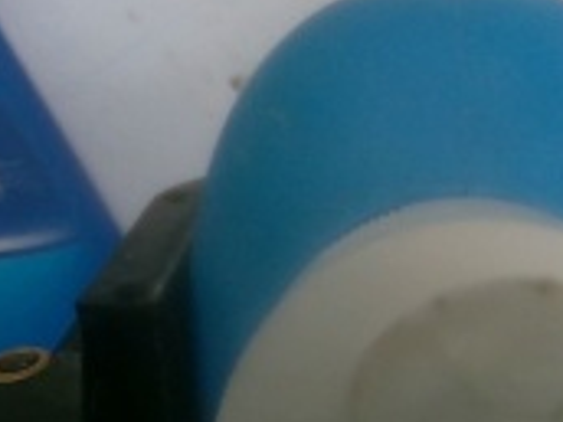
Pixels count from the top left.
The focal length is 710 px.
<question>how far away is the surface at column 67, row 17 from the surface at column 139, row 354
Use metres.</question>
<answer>0.296</answer>
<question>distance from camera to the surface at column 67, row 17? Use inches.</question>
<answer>13.4</answer>
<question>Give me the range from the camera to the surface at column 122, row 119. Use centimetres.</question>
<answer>34.4</answer>
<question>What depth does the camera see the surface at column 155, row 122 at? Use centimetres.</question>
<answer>34.2</answer>
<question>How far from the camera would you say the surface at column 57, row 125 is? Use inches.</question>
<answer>13.4</answer>
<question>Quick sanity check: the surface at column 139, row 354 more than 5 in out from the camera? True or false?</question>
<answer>false</answer>
